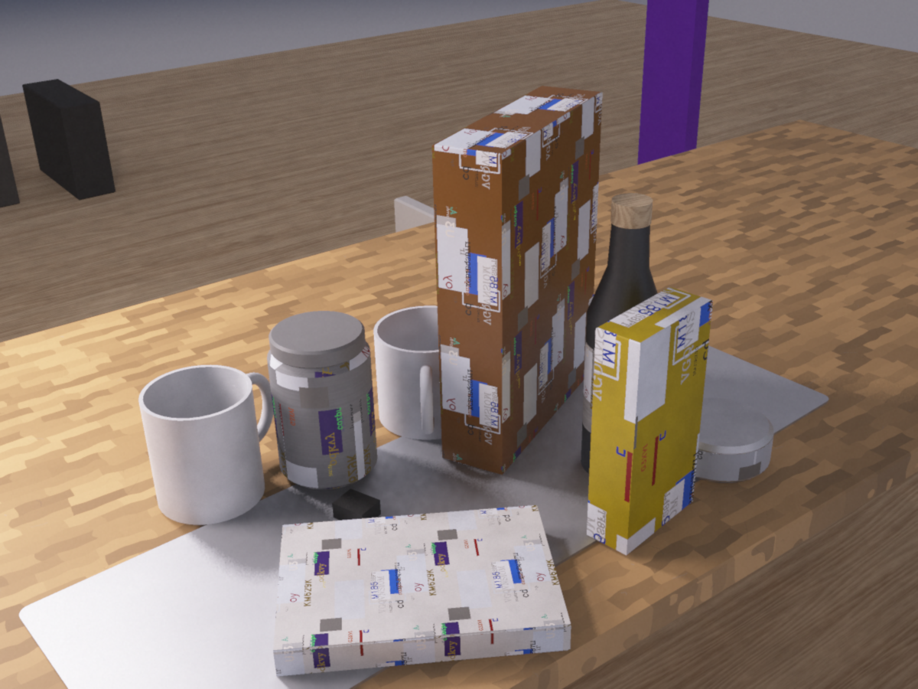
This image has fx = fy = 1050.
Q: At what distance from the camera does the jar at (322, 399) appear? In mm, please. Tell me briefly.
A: 804 mm or so.
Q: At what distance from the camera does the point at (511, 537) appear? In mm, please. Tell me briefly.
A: 755 mm or so.
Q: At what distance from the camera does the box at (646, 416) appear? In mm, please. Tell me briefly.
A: 725 mm or so.
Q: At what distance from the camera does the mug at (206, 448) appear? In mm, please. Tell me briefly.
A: 782 mm or so.
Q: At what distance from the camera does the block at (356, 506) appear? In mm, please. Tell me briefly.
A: 806 mm or so.
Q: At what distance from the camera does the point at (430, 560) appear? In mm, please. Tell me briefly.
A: 735 mm or so.
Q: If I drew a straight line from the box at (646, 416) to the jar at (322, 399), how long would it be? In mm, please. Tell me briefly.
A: Around 248 mm, point to point.
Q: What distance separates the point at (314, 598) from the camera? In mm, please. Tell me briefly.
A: About 702 mm.
